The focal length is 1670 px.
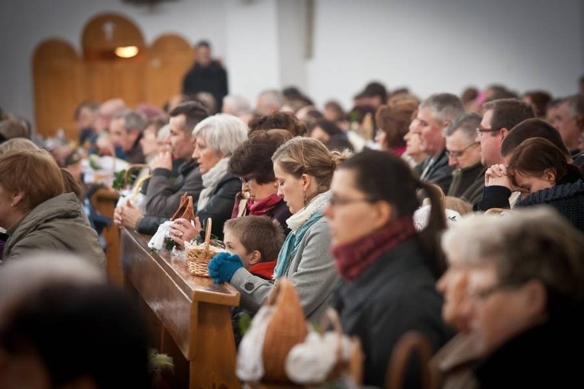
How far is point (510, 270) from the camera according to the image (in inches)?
153

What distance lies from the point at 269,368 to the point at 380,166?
651mm

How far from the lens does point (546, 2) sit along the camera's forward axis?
19955mm

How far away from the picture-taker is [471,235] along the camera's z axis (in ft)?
13.4

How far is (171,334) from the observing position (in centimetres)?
745

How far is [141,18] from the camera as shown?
26503mm

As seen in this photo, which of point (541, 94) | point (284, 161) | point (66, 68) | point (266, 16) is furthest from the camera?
point (66, 68)

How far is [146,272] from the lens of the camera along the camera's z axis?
8767 millimetres

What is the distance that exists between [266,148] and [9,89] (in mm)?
19198

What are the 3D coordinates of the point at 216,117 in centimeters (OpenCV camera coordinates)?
(-44, -45, 976)

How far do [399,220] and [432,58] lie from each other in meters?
17.6

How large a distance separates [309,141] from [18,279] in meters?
3.47

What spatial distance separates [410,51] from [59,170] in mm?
15213

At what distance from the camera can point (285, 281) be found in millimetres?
4741

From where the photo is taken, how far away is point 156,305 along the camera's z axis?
809 cm

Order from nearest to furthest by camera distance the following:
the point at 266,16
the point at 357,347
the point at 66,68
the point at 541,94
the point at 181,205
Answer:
the point at 357,347 < the point at 181,205 < the point at 541,94 < the point at 266,16 < the point at 66,68

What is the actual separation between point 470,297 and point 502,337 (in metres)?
0.16

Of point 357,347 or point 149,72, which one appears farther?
point 149,72

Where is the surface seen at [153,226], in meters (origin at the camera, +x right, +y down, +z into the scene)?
(-0.81, 0.19, 9.67)

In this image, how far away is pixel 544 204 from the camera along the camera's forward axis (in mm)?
6775

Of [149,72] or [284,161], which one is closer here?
[284,161]

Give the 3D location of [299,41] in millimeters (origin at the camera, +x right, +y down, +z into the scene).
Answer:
(112, -2174, 23626)

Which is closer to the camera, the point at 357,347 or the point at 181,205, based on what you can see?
the point at 357,347
